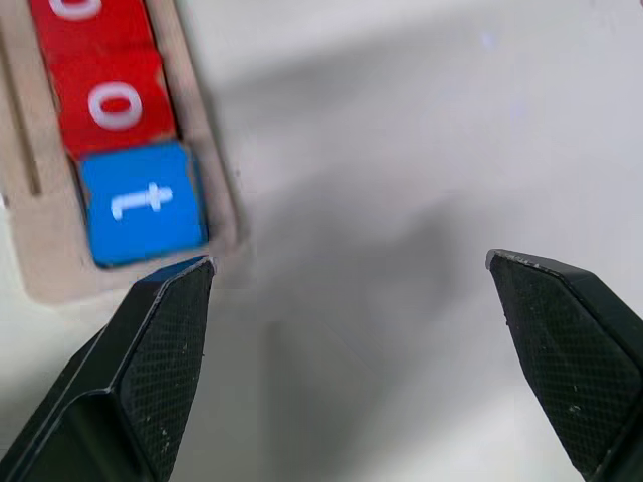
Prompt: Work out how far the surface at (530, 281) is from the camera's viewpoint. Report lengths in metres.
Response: roughly 0.085 m

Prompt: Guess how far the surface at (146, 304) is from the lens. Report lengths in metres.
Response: roughly 0.070 m

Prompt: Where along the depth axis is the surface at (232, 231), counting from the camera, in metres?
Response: roughly 0.145 m

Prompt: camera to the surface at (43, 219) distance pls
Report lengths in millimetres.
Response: roughly 125 mm

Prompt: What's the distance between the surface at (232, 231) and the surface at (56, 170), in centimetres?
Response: roughly 5.9 cm

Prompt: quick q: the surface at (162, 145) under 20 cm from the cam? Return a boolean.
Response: true

